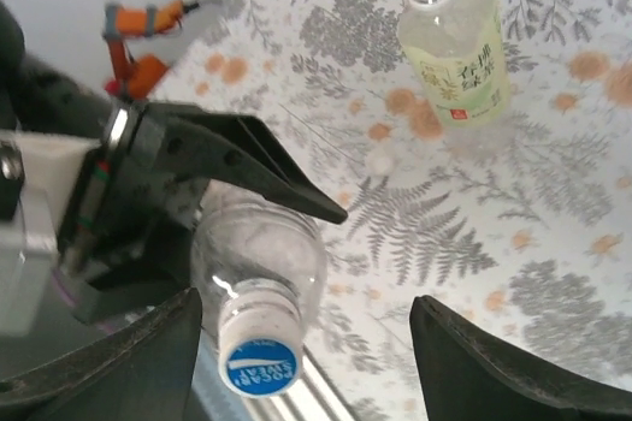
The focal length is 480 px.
Which is farther from the fingertips of the gripper in this image, the cap at x=261, y=327 or the yellowish bottle?
the yellowish bottle
So in this frame, is the gripper off to the right or the left of the blue label?
right
If the robot picked up the blue label, which way would it have to carry it in the image to reach the yellowish bottle, down or up?
up
